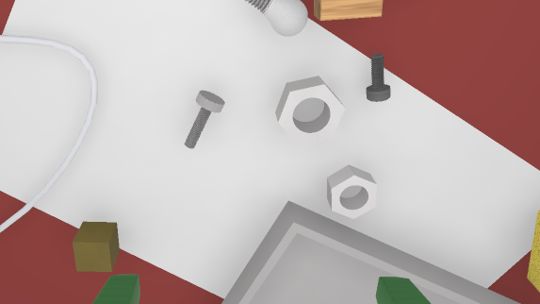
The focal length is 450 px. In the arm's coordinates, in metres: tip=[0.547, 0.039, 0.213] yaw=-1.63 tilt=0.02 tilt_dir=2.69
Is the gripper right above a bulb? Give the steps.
Bulb: pixel (279, 9)
Going straight down, the gripper lands at: (239, 82)
Offset right in the image ≈ 0.022 m
Offset up in the image ≈ 0.050 m
Image right, in the arm's axes = (cos(yaw), sin(yaw)) = (cos(-1.63), sin(-1.63)) = (-0.059, -0.998)
Image up, in the arm's axes = (-sin(yaw), cos(yaw)) = (0.998, -0.059)
Move = offset right * image right + offset up * image up = 0.022 * (-0.059, -0.998) + 0.050 * (0.998, -0.059) = (0.049, -0.025) m
New position = tip + move = (0.547, 0.039) + (0.049, -0.025) = (0.596, 0.014) m
Length of the move = sqrt(0.049^2 + (-0.025)^2) = 0.055 m
Lined up (within 0.02 m)? 0.055 >= 0.02, so no
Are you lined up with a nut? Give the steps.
Nut: pixel (316, 126)
Going straight down, the gripper lands at: (239, 82)
Offset right in the image ≈ 0.053 m
Offset up in the image ≈ -0.027 m
Image right, in the arm's axes = (cos(yaw), sin(yaw)) = (cos(-1.63), sin(-1.63)) = (-0.059, -0.998)
Image up, in the arm's axes = (-sin(yaw), cos(yaw)) = (0.998, -0.059)
Move = offset right * image right + offset up * image up = 0.053 * (-0.059, -0.998) + (-0.027) * (0.998, -0.059) = (-0.030, -0.051) m
New position = tip + move = (0.547, 0.039) + (-0.030, -0.051) = (0.517, -0.012) m
Length of the move = sqrt((-0.030)^2 + (-0.051)^2) = 0.059 m
Lined up (within 0.02 m)? 0.059 >= 0.02, so no
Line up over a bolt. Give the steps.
Bolt: pixel (204, 114)
Going straight down, the gripper lands at: (239, 82)
Offset right in the image ≈ -0.024 m
Offset up in the image ≈ -0.018 m
Image right, in the arm's axes = (cos(yaw), sin(yaw)) = (cos(-1.63), sin(-1.63)) = (-0.059, -0.998)
Image up, in the arm's axes = (-sin(yaw), cos(yaw)) = (0.998, -0.059)
Move = offset right * image right + offset up * image up = -0.024 * (-0.059, -0.998) + (-0.018) * (0.998, -0.059) = (-0.017, 0.025) m
New position = tip + move = (0.547, 0.039) + (-0.017, 0.025) = (0.530, 0.064) m
Length of the move = sqrt((-0.017)^2 + 0.025^2) = 0.030 m
Lined up before moving (within 0.02 m)? 0.030 >= 0.02, so no
